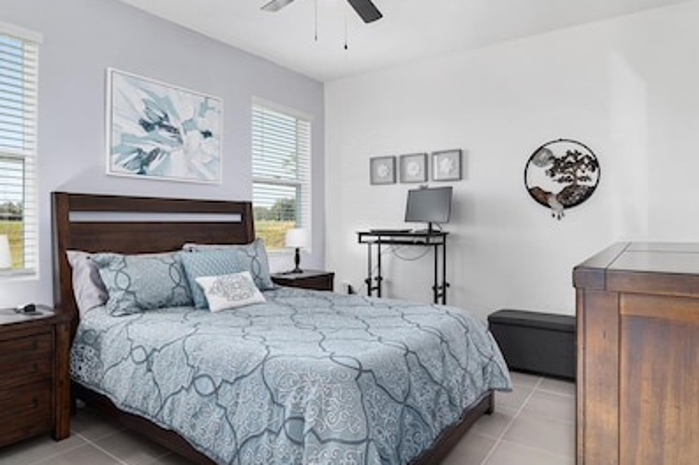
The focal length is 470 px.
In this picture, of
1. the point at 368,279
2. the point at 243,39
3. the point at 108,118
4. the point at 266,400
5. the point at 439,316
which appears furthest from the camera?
the point at 368,279

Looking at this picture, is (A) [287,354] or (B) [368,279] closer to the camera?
(A) [287,354]

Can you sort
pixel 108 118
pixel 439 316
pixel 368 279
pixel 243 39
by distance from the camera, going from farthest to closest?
pixel 368 279
pixel 243 39
pixel 108 118
pixel 439 316

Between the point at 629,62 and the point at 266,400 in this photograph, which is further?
the point at 629,62

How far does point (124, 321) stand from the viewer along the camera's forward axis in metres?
2.74

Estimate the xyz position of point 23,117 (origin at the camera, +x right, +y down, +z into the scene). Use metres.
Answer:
(-2.12, -0.75, 3.01)

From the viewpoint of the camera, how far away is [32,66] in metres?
3.03

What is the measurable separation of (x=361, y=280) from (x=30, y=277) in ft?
10.6

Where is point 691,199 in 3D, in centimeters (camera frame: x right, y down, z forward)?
(261, -25, 369)

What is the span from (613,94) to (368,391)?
11.4ft

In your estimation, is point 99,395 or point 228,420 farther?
point 99,395

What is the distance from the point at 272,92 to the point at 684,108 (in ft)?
11.8

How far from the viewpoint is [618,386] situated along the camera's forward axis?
3.39 feet

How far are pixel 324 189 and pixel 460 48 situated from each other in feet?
7.00

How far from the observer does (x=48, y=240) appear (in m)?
3.10

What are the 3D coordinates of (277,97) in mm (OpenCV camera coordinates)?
(-763, -1411, 4923)

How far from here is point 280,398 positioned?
1871 mm

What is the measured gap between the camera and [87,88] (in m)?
3.29

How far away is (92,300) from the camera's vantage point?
2.97 m

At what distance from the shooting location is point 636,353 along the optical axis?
1.02 metres

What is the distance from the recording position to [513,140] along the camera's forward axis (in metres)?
4.43

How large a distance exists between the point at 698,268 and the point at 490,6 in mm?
3181

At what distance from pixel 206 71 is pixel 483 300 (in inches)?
131
